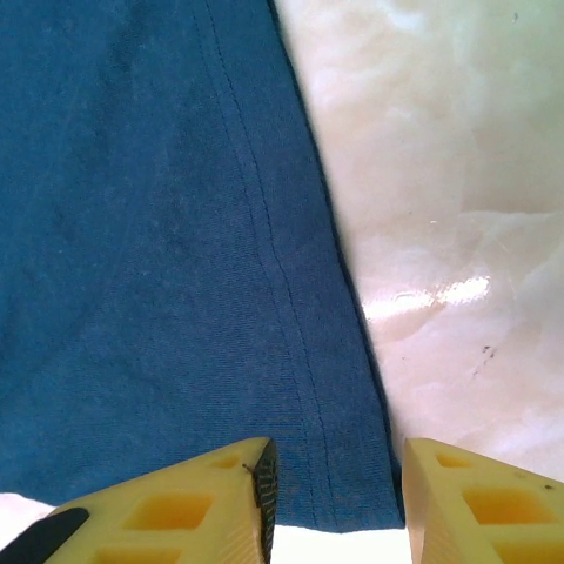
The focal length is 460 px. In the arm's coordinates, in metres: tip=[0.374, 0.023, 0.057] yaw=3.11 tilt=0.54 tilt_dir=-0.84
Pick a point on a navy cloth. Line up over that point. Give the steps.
Navy cloth: at (160, 316)
Going straight down, the gripper lands at: (398, 396)
Error right in the image ≈ -0.091 m
Error up in the image ≈ 0.018 m
Image right, in the arm's axes = (cos(yaw), sin(yaw)) = (cos(3.11), sin(3.11)) = (-1.000, 0.032)
Image up, in the arm's axes = (-sin(yaw), cos(yaw)) = (-0.032, -1.000)
Move = error right × image right + error up × image up = -0.091 × (-1.000, 0.032) + 0.018 × (-0.032, -1.000) = (0.090, -0.021) m
Target = tip + move = (0.374, 0.023) + (0.090, -0.021) = (0.464, 0.002) m
Length of the move = √(0.090² + (-0.021)²) = 0.092 m
Lined up before the move (within 0.02 m)? 0.092 ≥ 0.02, so no
